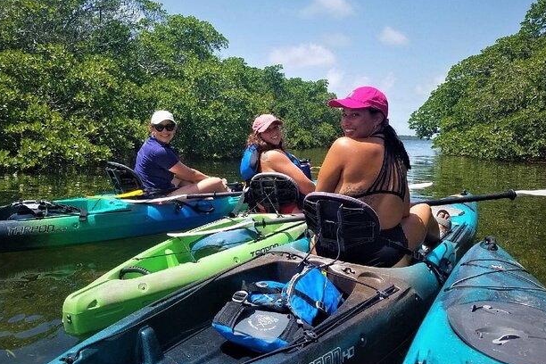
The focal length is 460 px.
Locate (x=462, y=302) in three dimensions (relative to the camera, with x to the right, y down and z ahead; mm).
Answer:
(1231, 785, 2959)

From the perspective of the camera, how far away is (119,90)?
54.9 feet

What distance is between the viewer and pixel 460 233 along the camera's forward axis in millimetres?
5215

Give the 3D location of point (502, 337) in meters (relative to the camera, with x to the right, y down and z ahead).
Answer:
(1.20, 0.81, 2.37)

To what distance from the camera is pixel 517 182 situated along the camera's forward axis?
13.9m

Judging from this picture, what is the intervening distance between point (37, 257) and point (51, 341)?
267cm

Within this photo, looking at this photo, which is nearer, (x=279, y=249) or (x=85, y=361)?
(x=85, y=361)

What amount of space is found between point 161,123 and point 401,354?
4752 millimetres

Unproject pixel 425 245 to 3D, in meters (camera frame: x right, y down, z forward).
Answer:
(1.53, 0.64, 4.58)

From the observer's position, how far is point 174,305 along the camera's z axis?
3018 mm

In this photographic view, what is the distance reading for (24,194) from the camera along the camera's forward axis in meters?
10.2

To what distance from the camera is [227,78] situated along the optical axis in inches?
869

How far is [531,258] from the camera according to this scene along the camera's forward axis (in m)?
6.10

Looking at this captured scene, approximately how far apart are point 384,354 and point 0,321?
330cm

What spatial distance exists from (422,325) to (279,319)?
2.97 ft

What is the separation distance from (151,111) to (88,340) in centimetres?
1762

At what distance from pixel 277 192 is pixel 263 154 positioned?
0.49 metres

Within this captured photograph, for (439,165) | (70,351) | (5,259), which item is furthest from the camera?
(439,165)

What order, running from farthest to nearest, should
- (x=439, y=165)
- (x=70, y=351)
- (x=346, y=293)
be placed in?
(x=439, y=165)
(x=346, y=293)
(x=70, y=351)

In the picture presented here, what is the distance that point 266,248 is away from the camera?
4.86 m

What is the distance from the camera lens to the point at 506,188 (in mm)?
12490

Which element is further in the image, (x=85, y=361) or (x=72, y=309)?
(x=72, y=309)

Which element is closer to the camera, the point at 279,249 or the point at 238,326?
the point at 238,326
